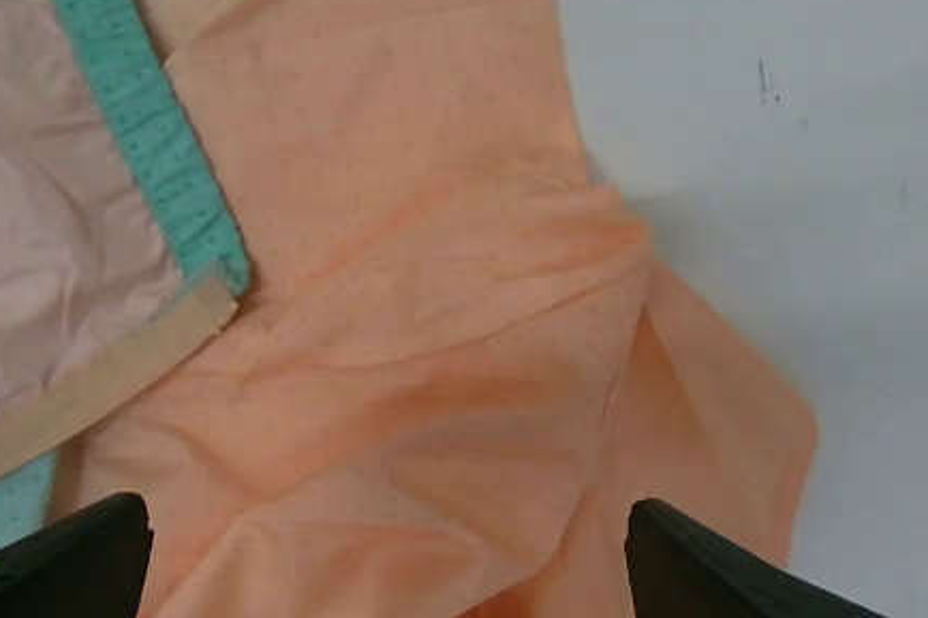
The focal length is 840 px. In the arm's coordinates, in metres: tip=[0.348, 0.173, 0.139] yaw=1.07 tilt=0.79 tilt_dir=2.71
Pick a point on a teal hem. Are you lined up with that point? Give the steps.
Teal hem: pixel (157, 114)
Where the gripper would land if lowered straight down: (415, 460)
Gap right in the image ≈ -0.079 m
Gap up in the image ≈ 0.099 m
Image right, in the arm's axes = (cos(yaw), sin(yaw)) = (cos(1.07), sin(1.07)) = (0.480, 0.877)
Image up, in the arm's axes = (-sin(yaw), cos(yaw)) = (-0.877, 0.480)
Move = gap right · image right + gap up · image up = -0.079 · (0.480, 0.877) + 0.099 · (-0.877, 0.480) = (-0.125, -0.022) m
New position = tip + move = (0.348, 0.173) + (-0.125, -0.022) = (0.223, 0.151) m
Length of the move = √((-0.125)² + (-0.022)²) = 0.127 m
Lined up (within 0.02 m)? 0.127 ≥ 0.02, so no
